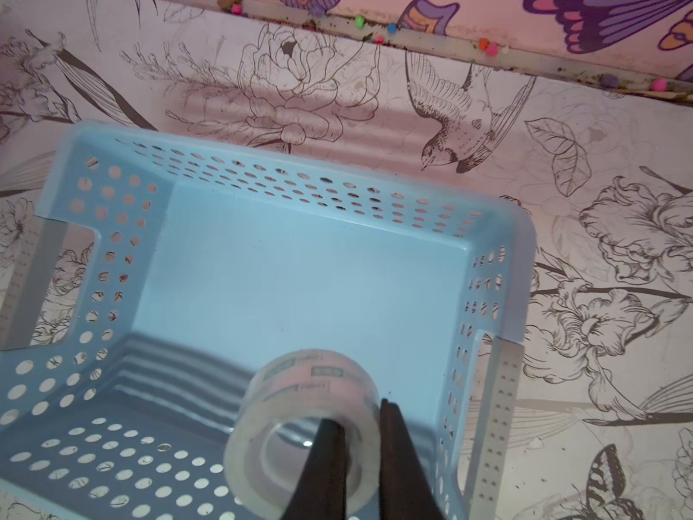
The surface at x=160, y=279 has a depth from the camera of 27.0 cm.
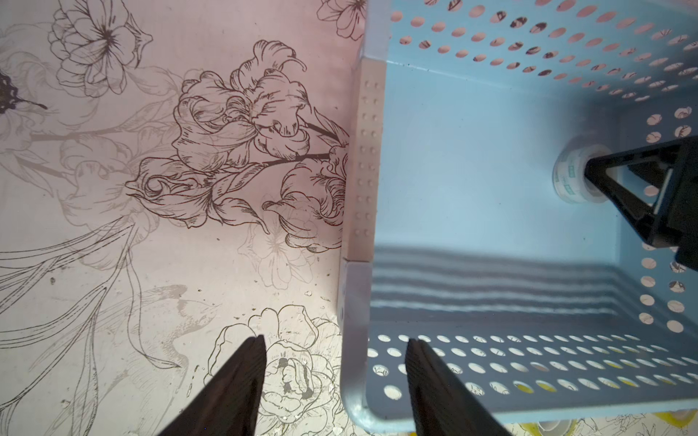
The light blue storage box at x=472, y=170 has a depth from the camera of 20.0 cm.
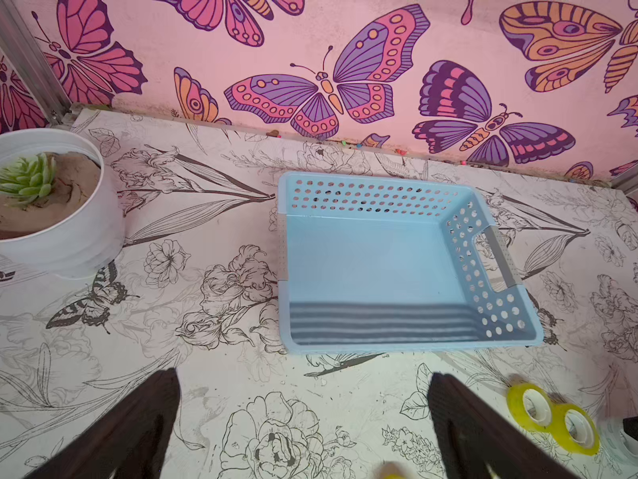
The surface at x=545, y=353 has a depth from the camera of 39.6 cm.
